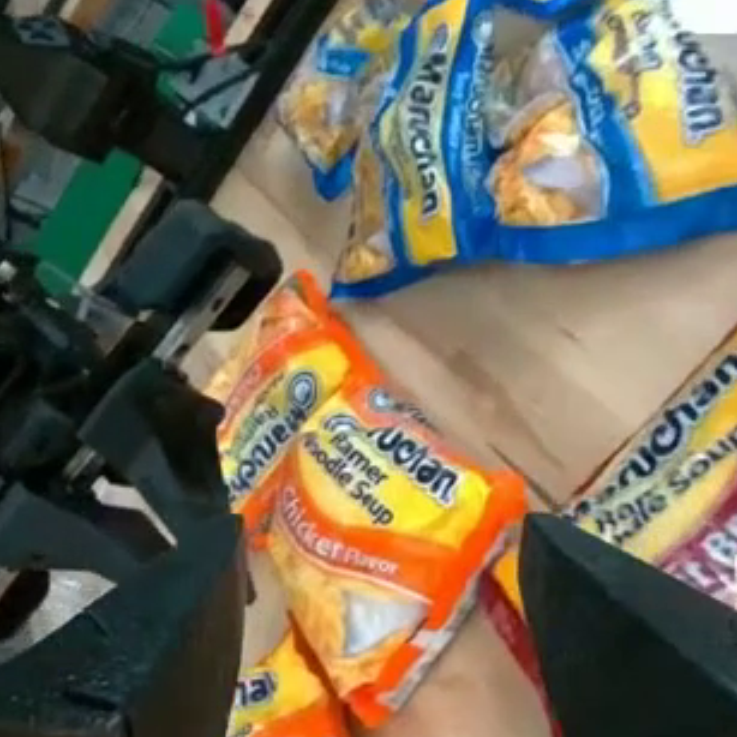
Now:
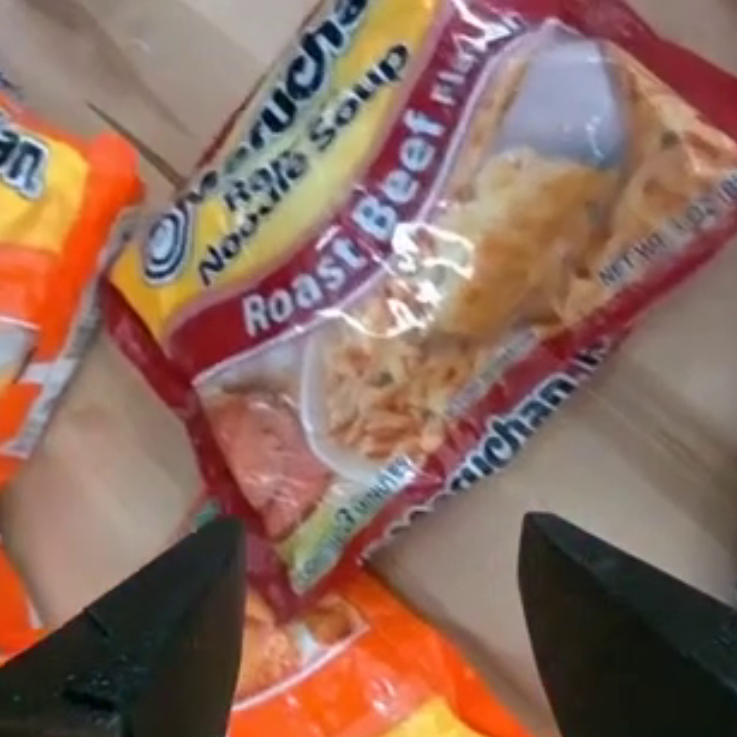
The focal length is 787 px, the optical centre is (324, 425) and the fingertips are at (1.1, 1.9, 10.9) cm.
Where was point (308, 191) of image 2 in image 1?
[665, 523]
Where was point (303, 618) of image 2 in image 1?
out of view
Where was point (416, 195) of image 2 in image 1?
out of view
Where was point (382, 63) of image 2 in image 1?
[730, 435]
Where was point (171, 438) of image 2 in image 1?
[527, 710]
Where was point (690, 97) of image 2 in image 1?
out of view
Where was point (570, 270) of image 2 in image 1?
out of view
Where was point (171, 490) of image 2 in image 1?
out of view
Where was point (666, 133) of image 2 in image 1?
out of view
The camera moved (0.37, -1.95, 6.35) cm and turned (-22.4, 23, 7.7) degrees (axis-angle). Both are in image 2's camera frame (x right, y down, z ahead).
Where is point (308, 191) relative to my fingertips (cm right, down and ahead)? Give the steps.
Same point in image 1: (665, 523)
Lens distortion: small, but the point shifts too little to triangulate reliably
Depth by eye ≈ 16.8 cm
Right of the camera = (x − centre x) × depth / focal length = (308 − 324) × 16.8 / 787 = -0.3 cm
Down from the camera = (y − centre y) × depth / focal length = (191 − 425) × 16.8 / 787 = -5.0 cm
From the fingertips = (right, down, depth) − fingertips = (-0.3, -5.0, 16.8) − (1.1, 1.9, 10.9) = (-1.4, -6.9, 5.9) cm
Between the fingers? no
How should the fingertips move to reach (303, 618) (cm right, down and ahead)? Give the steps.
Same point in image 1: out of view, so can't triangulate
Depth by eye ≈ 18.6 cm
Right of the camera = (x − centre x) × depth / focal length = (303 − 324) × 18.6 / 787 = -0.5 cm
Down from the camera = (y − centre y) × depth / focal length = (618 − 425) × 18.6 / 787 = 4.6 cm
From the fingertips = (right, down, depth) − fingertips = (-0.5, 4.6, 18.6) − (1.1, 1.9, 10.9) = (-1.6, 2.7, 7.7) cm
Between the fingers? no
